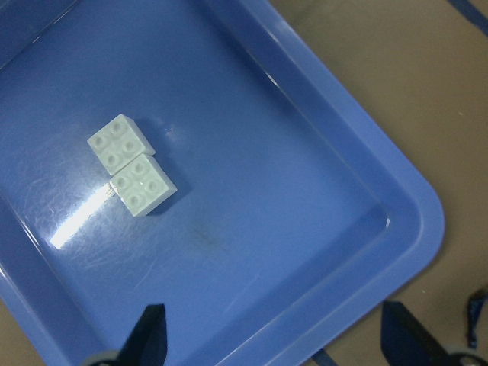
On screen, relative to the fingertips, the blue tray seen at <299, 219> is higher.
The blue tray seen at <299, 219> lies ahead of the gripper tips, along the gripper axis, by 3.6 in.
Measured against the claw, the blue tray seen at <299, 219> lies right.
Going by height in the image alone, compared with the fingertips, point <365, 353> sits lower.
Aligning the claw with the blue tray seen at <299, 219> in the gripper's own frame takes 1.0 in to the right and 1.0 in up.
